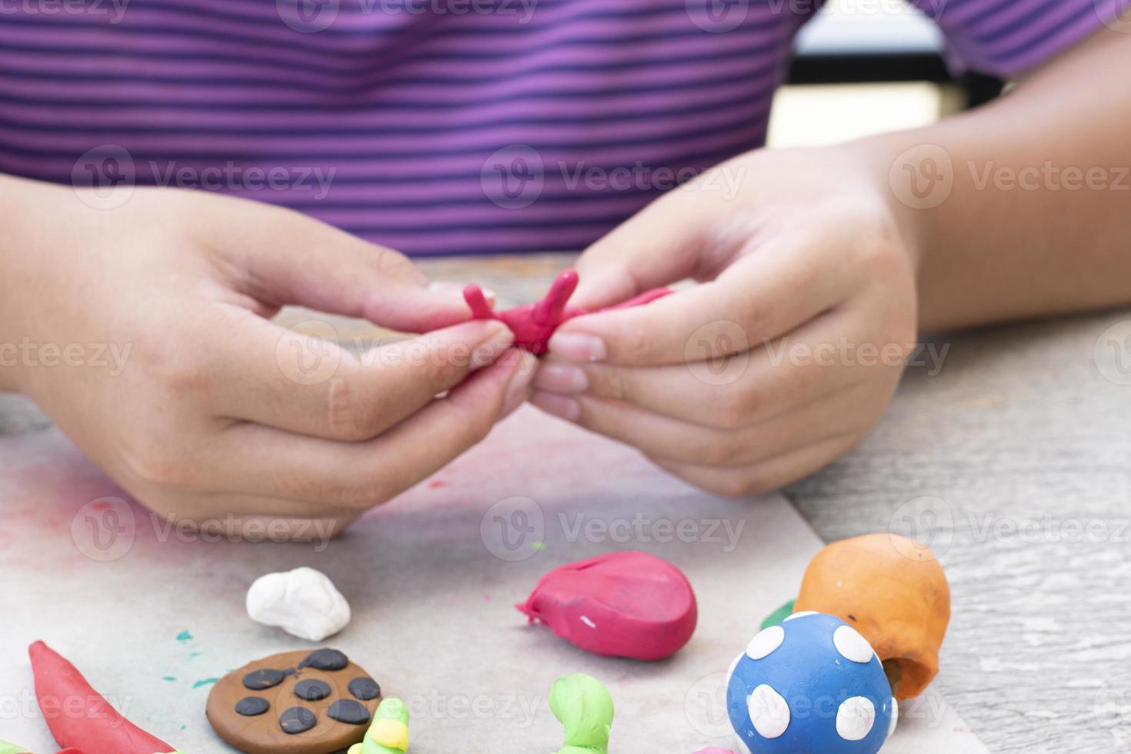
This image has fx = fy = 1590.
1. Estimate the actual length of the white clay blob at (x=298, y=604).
It measures roughly 2.2 cm.
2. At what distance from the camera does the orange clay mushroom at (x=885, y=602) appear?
The orange clay mushroom at (x=885, y=602) sits about 31.0 cm away.
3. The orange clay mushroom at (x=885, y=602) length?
I'd put the orange clay mushroom at (x=885, y=602) at 3.3 cm.
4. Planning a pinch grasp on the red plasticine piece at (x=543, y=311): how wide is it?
1.7 cm
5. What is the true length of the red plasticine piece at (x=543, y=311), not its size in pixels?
Roughly 4.6 cm.
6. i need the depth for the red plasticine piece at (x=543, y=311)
That's 36.9 cm.
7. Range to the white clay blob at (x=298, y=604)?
It's roughly 33.1 cm from the lens.
